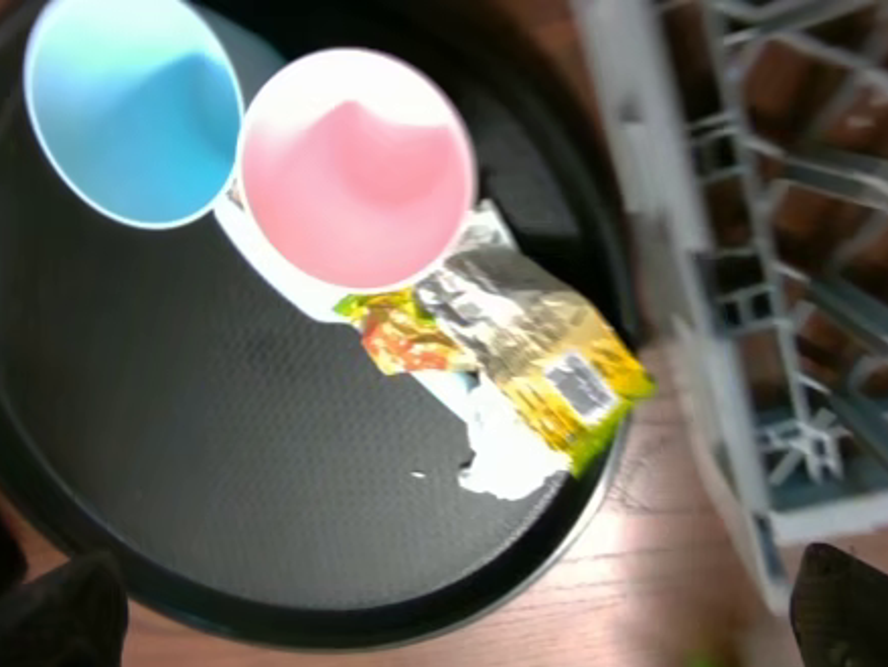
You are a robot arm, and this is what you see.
**Question:** Swinging the camera right or left: which one points it more at the light-blue cup at pixel [146, 71]?
**Answer:** left

**Question:** Suppose a robot must pull the light-blue cup at pixel [146, 71], not push it, so it lines up with the image centre. Which side of the light-blue cup at pixel [146, 71] should the gripper hold, left or right?
**Answer:** right

